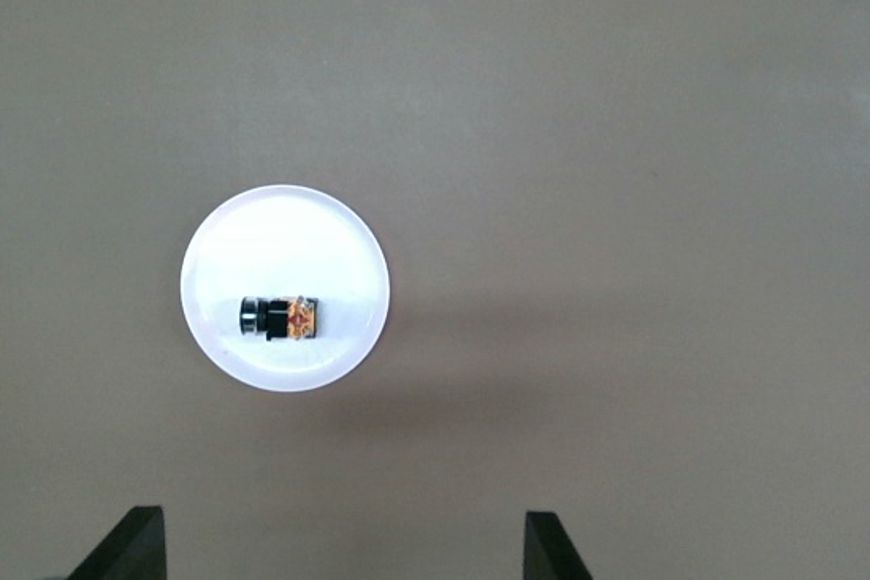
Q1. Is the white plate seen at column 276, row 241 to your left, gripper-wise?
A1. yes

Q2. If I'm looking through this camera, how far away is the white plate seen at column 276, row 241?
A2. About 543 millimeters.

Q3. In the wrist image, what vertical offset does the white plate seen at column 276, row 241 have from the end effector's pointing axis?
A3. 70 millimeters up in the wrist view.

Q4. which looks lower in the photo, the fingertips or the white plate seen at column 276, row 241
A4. In the photo, the fingertips appear lower than the white plate seen at column 276, row 241.

